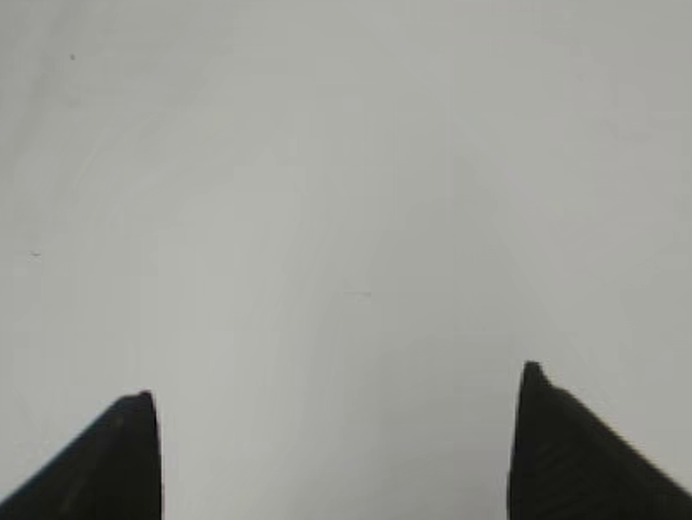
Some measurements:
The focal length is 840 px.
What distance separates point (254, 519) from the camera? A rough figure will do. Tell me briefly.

The estimated depth of point (254, 519) from the camera is 33 cm.

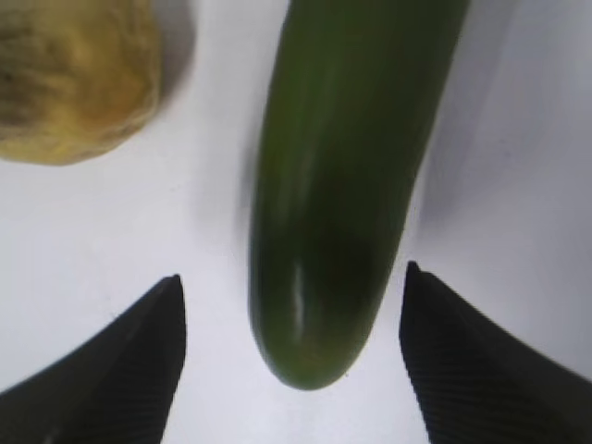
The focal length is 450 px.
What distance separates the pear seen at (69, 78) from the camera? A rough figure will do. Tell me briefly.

The estimated depth of the pear seen at (69, 78) from the camera is 11 cm.

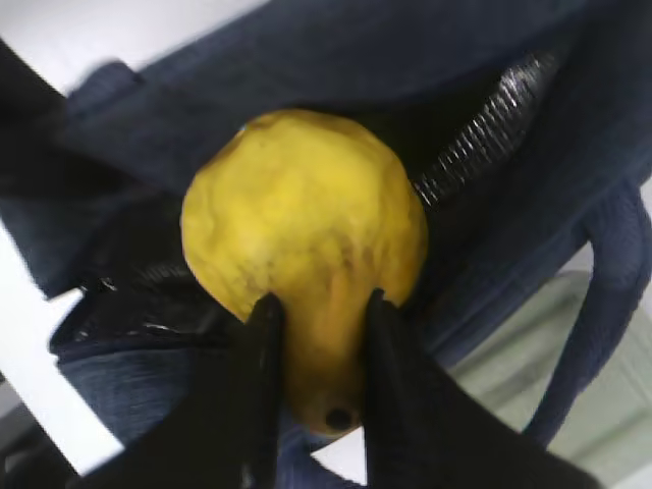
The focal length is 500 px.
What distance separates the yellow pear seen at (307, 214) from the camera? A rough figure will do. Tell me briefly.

The estimated depth of the yellow pear seen at (307, 214) from the camera is 11 cm.

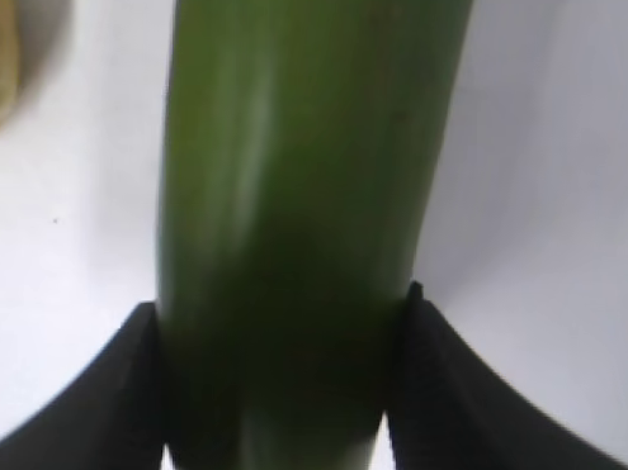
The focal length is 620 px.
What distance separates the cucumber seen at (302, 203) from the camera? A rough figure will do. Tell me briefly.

The estimated depth of the cucumber seen at (302, 203) from the camera is 9 cm.

